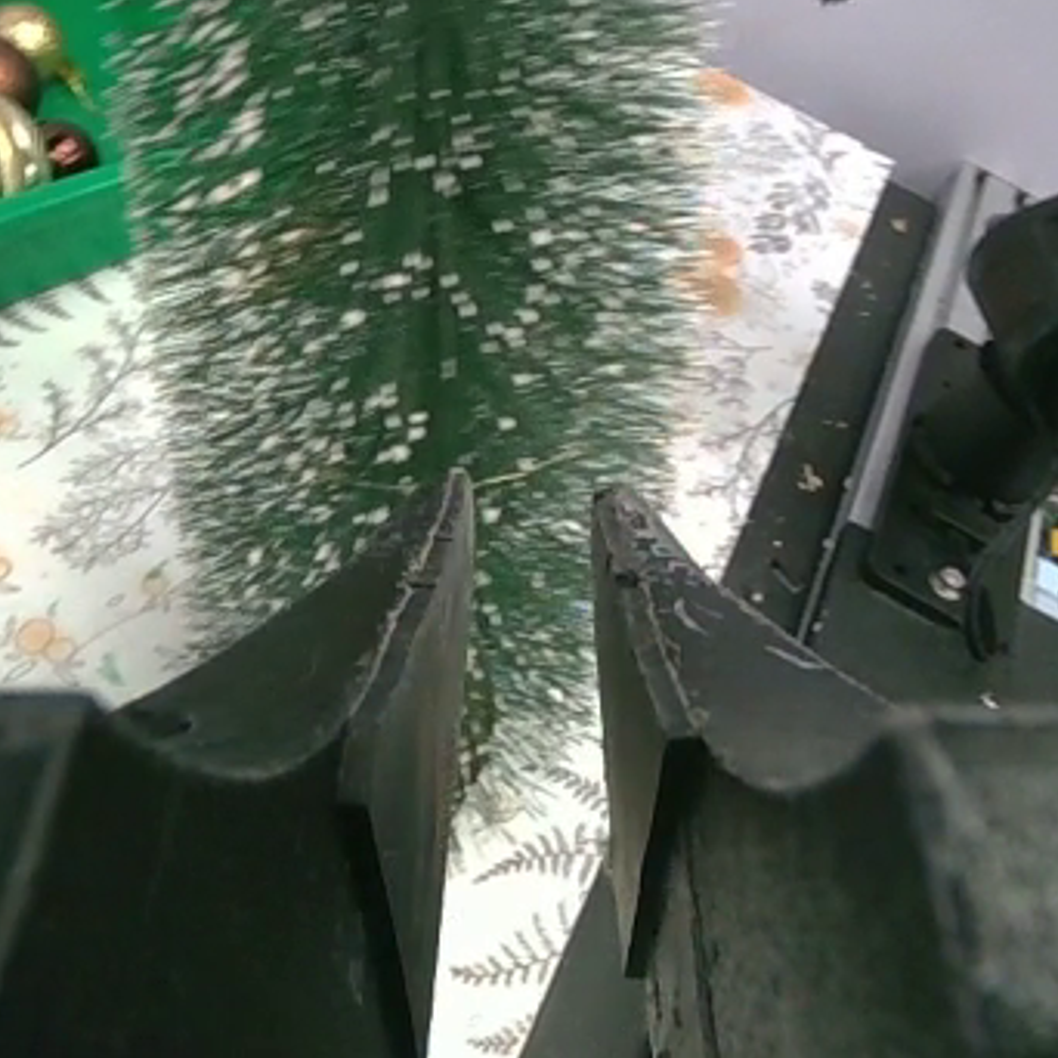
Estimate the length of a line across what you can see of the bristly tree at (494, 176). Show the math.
True size ≈ 8.4 cm
Edges: (130, 190), (696, 169)
Apparent size = √((696 − 130)² + (190 − 169)²) = 566 px
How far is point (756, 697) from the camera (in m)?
0.080
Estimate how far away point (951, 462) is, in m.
0.560
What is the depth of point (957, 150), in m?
0.829
